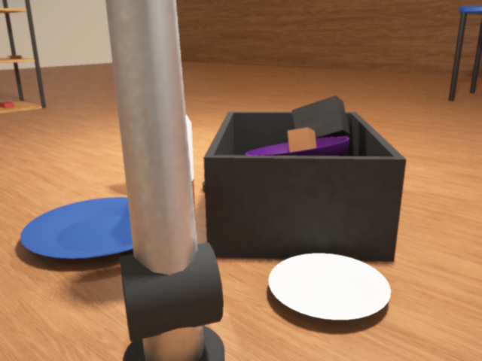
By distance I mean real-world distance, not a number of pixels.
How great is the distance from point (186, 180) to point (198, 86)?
269.3cm

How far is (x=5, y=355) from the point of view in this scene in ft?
1.628

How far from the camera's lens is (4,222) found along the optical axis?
0.849 metres

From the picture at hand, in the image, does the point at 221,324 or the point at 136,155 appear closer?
the point at 136,155

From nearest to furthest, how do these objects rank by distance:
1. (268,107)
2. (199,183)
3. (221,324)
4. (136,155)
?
(136,155) < (221,324) < (199,183) < (268,107)

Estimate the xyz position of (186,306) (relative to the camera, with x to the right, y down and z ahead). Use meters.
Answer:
(-0.050, 0.115, 0.394)

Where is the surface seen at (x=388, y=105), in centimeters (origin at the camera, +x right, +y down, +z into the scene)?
(72.7, -37.0, 213.8)

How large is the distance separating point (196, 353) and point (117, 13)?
327mm

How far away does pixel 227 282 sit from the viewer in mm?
637

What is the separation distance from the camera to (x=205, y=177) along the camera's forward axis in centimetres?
66.4

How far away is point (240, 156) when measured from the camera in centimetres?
65.6

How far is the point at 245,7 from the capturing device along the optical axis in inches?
187.21

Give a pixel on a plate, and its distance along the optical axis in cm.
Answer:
(329, 286), 61.6 cm

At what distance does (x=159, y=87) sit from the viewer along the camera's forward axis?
1.221 feet

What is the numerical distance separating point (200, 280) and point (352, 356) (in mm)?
216

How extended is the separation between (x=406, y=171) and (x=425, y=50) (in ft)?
9.610

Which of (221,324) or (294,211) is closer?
(221,324)

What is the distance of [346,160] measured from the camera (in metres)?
0.641
